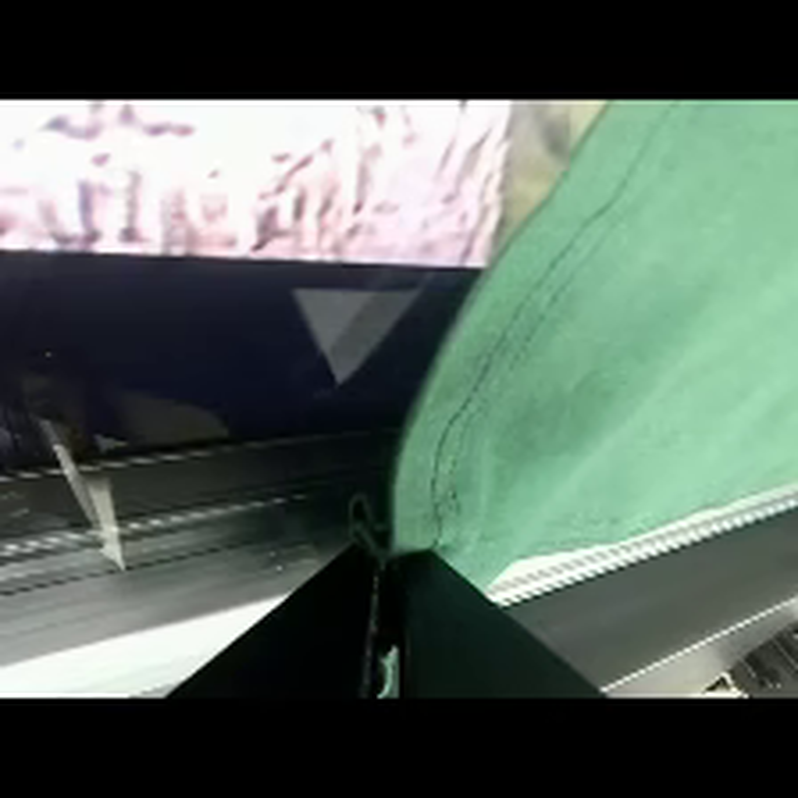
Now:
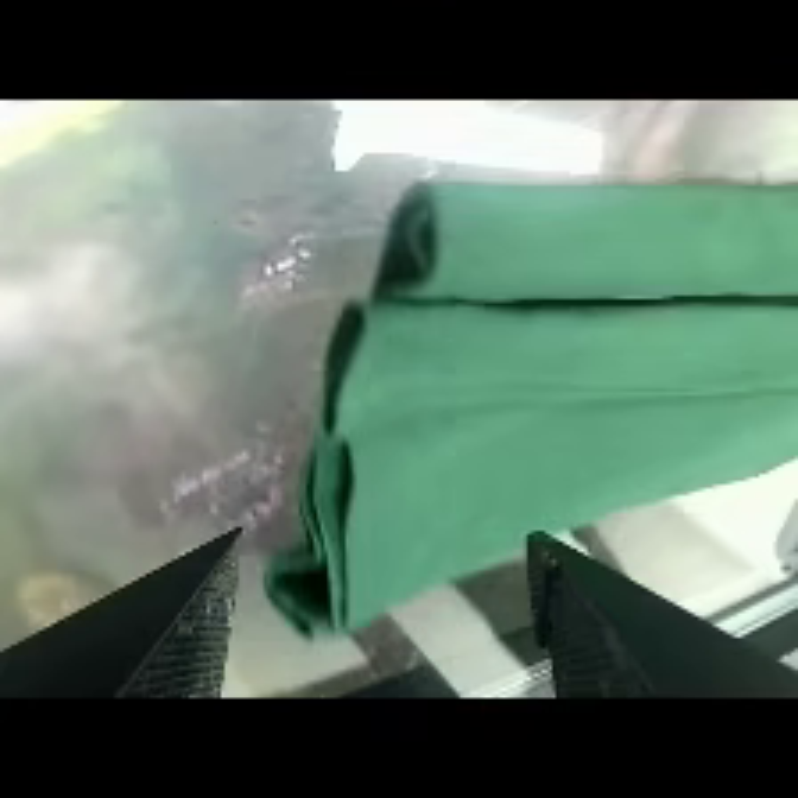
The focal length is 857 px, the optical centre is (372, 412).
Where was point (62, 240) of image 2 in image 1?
out of view
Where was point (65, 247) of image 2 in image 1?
out of view
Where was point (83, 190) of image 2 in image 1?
out of view
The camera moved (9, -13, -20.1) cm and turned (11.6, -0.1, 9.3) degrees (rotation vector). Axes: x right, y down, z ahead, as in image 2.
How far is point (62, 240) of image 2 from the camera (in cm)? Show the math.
Match in image 1: out of view, so can't triangulate
Depth by eye: about 19.7 cm
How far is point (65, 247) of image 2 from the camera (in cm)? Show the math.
Match in image 1: out of view, so can't triangulate
Depth by eye: about 19.8 cm
